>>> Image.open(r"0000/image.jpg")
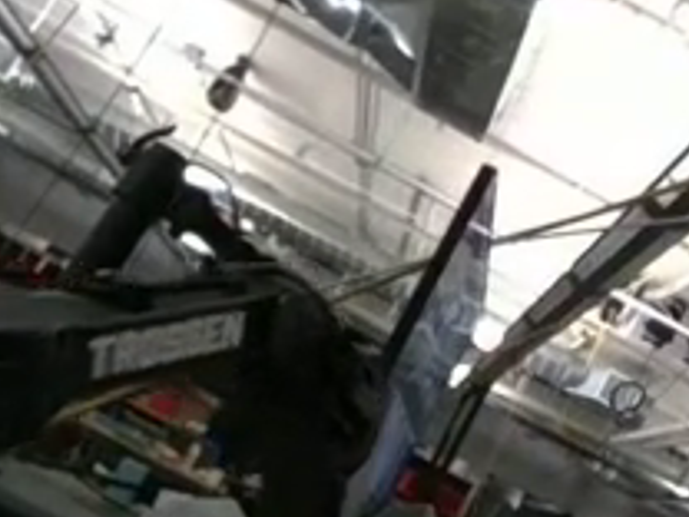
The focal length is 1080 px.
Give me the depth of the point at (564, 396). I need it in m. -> 5.61 meters
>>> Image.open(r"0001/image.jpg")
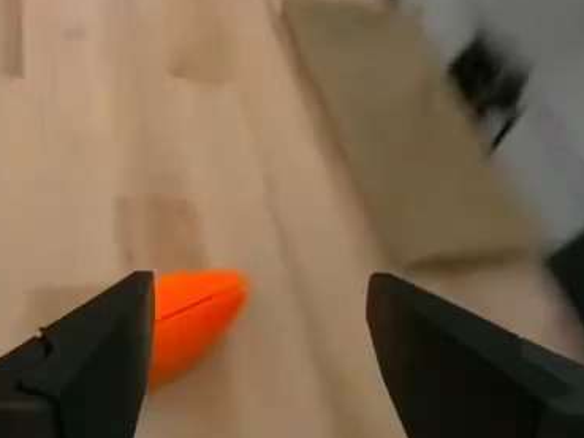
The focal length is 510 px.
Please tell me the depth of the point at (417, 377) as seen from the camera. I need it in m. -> 0.09 meters
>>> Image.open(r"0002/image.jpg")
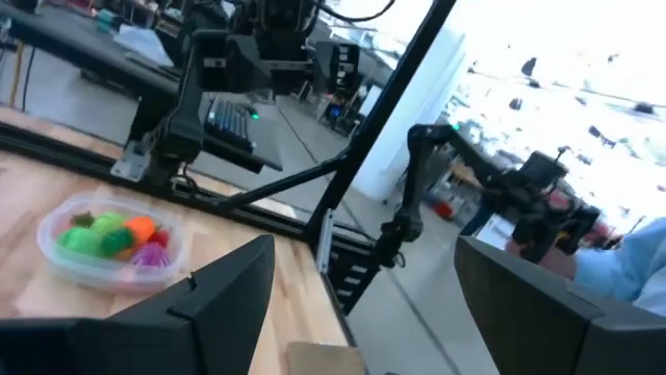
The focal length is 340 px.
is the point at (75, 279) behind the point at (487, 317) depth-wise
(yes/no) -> yes
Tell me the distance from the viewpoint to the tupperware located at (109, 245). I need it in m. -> 0.46 meters
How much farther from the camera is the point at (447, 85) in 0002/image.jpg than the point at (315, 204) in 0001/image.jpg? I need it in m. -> 3.74 meters
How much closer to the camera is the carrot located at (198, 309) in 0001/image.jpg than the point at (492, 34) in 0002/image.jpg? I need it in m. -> 3.74 meters
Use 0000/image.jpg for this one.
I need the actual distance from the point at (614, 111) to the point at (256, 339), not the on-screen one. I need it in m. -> 3.90 meters
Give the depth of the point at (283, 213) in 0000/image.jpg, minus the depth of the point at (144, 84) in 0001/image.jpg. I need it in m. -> 5.70 meters
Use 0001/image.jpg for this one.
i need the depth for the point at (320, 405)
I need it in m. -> 0.28 meters
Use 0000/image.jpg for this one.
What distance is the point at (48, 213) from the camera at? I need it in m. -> 5.67 meters
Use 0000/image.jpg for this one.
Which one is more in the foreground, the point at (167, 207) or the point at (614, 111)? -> the point at (167, 207)
